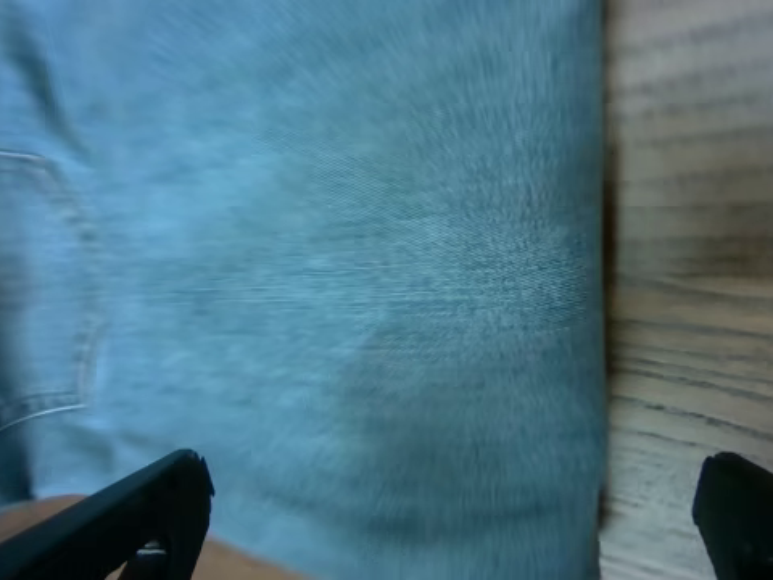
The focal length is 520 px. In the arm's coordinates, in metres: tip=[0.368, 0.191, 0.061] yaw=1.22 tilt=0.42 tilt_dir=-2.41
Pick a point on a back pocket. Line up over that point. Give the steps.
Back pocket: pixel (18, 247)
Spot straight below the gripper: (537, 356)
Offset right in the image ≈ -0.264 m
Offset up in the image ≈ 0.016 m
Image right, in the arm's axes = (cos(yaw), sin(yaw)) = (cos(1.22), sin(1.22)) = (0.344, 0.939)
Image up, in the arm's axes = (-sin(yaw), cos(yaw)) = (-0.939, 0.344)
Move = offset right × image right + offset up × image up = -0.264 × (0.344, 0.939) + 0.016 × (-0.939, 0.344) = (-0.106, -0.242) m
Target = tip + move = (0.368, 0.191) + (-0.106, -0.242) = (0.262, -0.051) m
Distance to move = √((-0.106)² + (-0.242)²) = 0.264 m
Lined up before moving (within 0.02 m)? 0.264 ≥ 0.02, so no
